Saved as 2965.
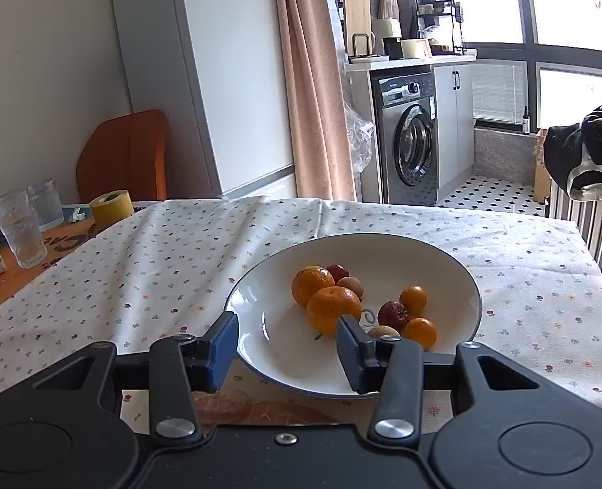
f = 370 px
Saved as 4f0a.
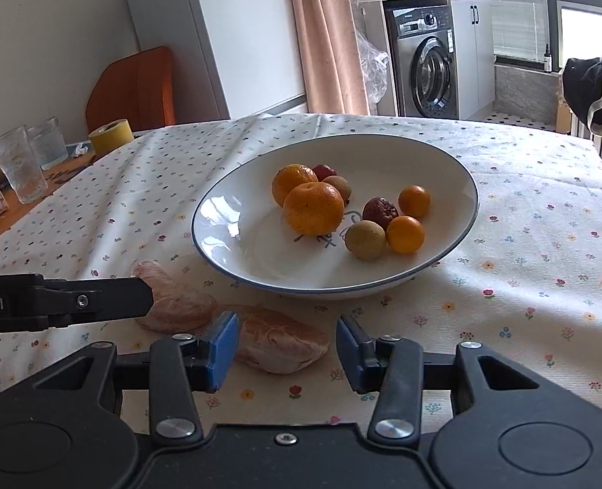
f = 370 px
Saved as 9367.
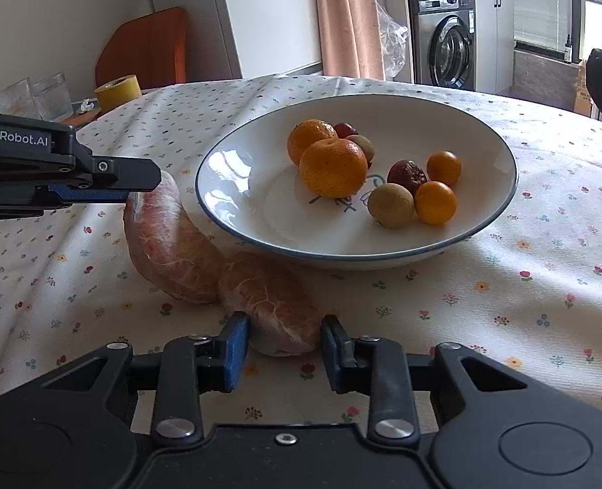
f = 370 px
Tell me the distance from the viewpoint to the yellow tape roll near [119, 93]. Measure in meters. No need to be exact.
About 0.54 m.
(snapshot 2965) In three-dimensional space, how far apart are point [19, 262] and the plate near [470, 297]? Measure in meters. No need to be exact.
About 0.67 m.
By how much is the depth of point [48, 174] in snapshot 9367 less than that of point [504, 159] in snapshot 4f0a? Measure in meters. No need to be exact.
0.21 m.
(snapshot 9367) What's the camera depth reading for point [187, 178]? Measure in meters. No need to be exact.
About 0.31 m.
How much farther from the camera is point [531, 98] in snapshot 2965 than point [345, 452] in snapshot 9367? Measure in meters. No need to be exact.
2.10 m.
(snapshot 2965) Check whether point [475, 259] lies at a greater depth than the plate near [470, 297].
Yes.
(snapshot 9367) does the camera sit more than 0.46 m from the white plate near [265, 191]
No.
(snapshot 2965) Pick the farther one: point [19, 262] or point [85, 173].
Point [85, 173].
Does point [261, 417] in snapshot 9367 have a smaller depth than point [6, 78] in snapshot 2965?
Yes.
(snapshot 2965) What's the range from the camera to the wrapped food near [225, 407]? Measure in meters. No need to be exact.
About 0.24 m.
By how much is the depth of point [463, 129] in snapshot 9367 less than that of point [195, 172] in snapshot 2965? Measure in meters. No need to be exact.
0.93 m.
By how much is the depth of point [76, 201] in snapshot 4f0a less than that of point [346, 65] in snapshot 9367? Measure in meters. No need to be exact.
0.74 m.
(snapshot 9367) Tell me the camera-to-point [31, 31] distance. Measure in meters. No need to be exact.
About 0.92 m.
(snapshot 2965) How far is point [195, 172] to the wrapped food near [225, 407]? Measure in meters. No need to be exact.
About 1.04 m.
